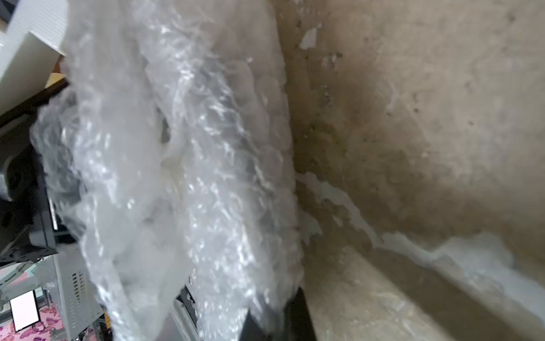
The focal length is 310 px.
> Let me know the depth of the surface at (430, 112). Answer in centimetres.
7.8
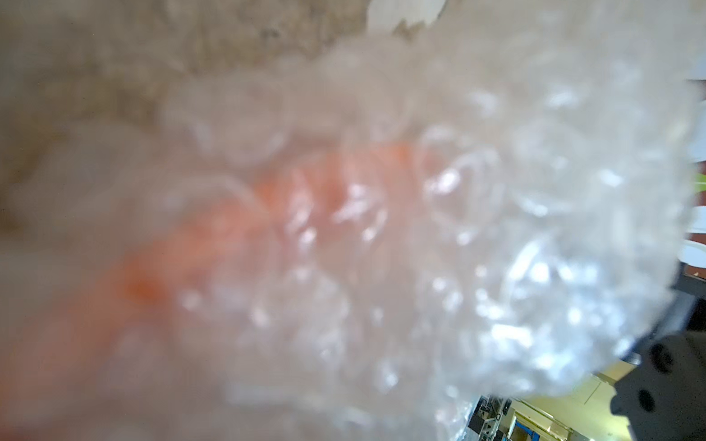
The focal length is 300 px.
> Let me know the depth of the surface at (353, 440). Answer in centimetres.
6.7
